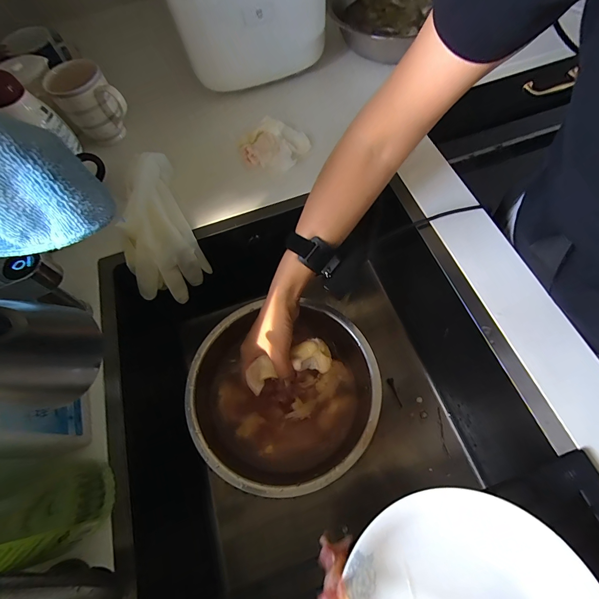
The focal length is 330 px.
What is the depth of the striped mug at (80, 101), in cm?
51.6
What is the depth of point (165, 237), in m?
0.440
